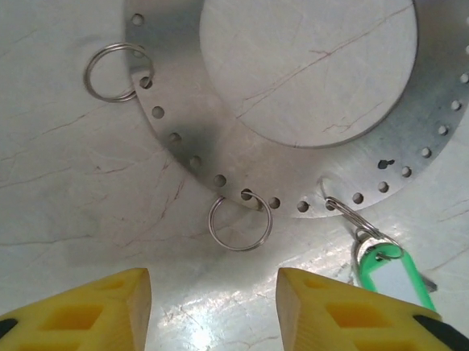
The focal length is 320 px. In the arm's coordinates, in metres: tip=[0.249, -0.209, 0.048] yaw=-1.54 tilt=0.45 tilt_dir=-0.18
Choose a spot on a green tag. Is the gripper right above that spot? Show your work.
Green tag: pixel (389, 266)
Where the gripper would land: (204, 256)
Gap right in the image: about 0.073 m
Gap up in the image: about -0.006 m
Image right, in the arm's axes = (cos(yaw), sin(yaw)) = (cos(-1.54), sin(-1.54)) = (0.031, -1.000)
Image up, in the arm's axes = (-sin(yaw), cos(yaw)) = (1.000, 0.031)
Move = gap right * image right + gap up * image up = 0.073 * (0.031, -1.000) + (-0.006) * (1.000, 0.031) = (-0.004, -0.073) m
Target = tip + move = (0.249, -0.209) + (-0.004, -0.073) = (0.245, -0.282) m
Length of the move = sqrt((-0.004)^2 + (-0.073)^2) = 0.073 m
Lined up (within 0.02 m)? 0.073 >= 0.02, so no
